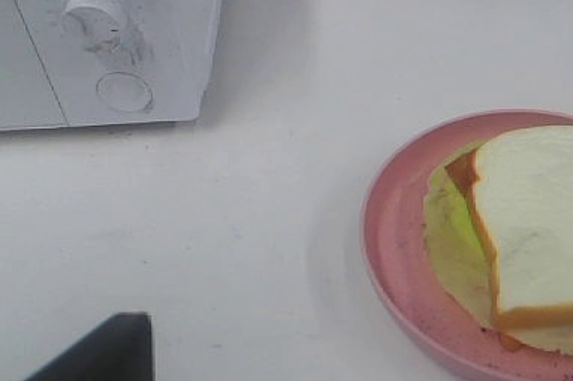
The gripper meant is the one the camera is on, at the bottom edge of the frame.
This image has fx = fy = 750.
The pink plate at (x=409, y=289) lies at roughly 445 mm from the camera.
Compared with the fingertips, the pink plate at (x=409, y=289) sits off to the side by 29 mm to the right.
